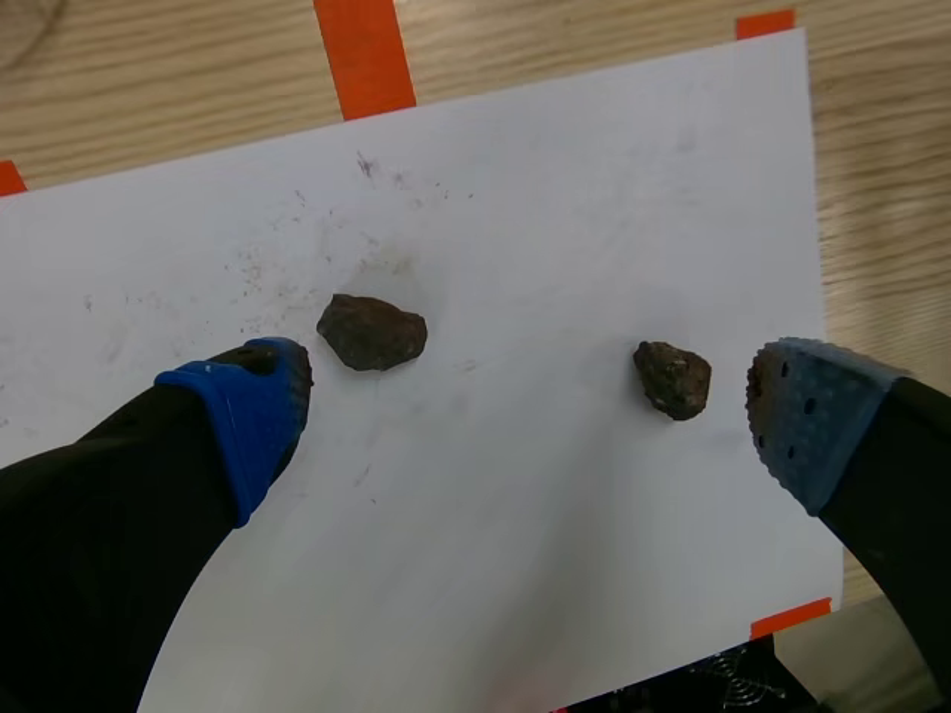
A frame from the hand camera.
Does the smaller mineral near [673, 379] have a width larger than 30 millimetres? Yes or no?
No
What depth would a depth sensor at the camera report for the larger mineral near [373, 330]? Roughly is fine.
~155 millimetres
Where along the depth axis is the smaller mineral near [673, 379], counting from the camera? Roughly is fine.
~171 millimetres
